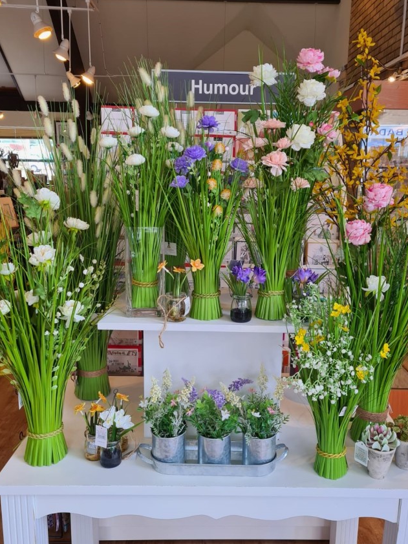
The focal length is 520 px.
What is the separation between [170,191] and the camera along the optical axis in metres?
1.55

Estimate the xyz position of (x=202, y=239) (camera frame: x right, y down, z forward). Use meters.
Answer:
(-0.01, -0.10, 1.54)

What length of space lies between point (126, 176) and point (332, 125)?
631mm

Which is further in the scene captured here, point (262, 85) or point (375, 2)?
point (375, 2)

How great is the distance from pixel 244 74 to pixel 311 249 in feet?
3.49

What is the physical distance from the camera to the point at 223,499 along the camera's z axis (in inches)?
57.8

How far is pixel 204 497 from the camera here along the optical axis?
1.47 m

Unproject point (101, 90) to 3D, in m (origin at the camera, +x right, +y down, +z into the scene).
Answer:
(-1.79, -3.18, 9.11)

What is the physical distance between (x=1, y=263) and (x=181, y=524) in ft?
4.57

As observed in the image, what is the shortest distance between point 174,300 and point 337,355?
506 millimetres

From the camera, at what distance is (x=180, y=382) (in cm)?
178

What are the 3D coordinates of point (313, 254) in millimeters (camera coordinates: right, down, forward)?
(648, -104, 3035)

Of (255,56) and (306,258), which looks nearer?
(306,258)

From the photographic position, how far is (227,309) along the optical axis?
5.66 ft

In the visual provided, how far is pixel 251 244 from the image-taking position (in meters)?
1.64

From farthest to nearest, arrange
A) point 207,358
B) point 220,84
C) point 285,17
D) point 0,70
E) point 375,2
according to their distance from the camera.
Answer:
1. point 0,70
2. point 285,17
3. point 375,2
4. point 220,84
5. point 207,358

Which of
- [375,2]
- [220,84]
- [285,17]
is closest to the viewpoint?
[220,84]

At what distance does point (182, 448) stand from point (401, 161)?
2592mm

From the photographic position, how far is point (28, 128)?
10.5 metres

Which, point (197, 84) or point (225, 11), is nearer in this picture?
point (197, 84)

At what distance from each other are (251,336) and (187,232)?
44 cm

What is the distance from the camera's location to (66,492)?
56.8 inches

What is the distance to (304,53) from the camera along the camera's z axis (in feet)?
4.54
